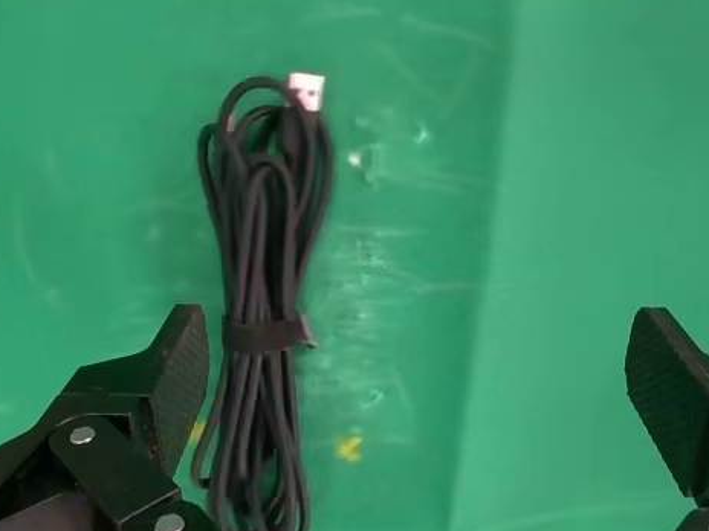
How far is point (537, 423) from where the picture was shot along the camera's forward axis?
0.828 feet

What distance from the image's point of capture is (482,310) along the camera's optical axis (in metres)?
0.24

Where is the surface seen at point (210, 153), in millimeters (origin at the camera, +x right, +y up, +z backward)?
(-49, 38, -224)

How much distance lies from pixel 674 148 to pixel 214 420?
7.49 inches

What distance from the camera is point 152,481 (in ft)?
0.31

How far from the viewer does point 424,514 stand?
25.9 centimetres

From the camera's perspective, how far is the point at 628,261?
24.3 centimetres

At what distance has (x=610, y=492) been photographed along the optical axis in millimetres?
257

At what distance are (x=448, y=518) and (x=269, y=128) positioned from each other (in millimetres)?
166

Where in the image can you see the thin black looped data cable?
[262,324]

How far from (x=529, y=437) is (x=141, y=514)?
19.5 cm

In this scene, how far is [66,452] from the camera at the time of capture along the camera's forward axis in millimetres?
101

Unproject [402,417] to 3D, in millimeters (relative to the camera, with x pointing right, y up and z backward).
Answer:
(19, -59, -251)

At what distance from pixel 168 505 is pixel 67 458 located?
0.84 inches

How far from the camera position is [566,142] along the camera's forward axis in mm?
236
